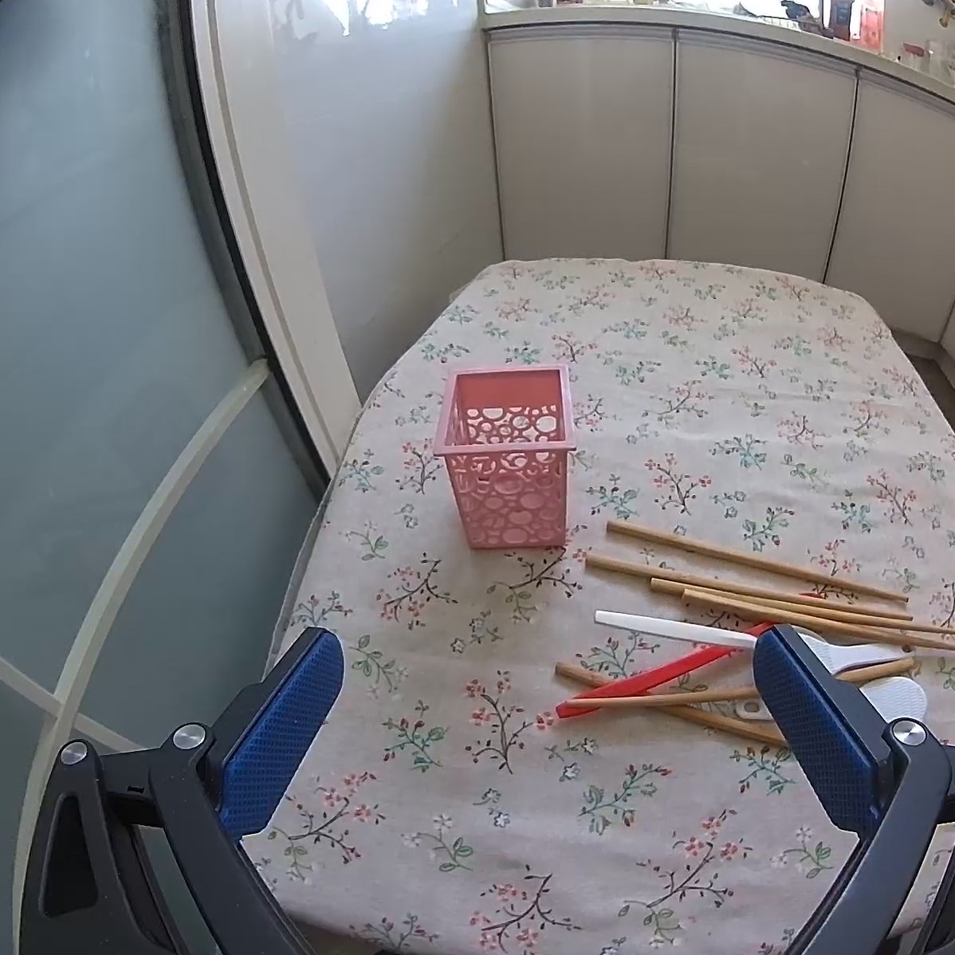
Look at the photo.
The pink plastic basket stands 100 mm high.
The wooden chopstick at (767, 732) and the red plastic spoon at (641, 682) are 84 mm apart.
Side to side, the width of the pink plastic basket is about 68 mm.
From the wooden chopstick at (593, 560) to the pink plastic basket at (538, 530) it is 42 mm.
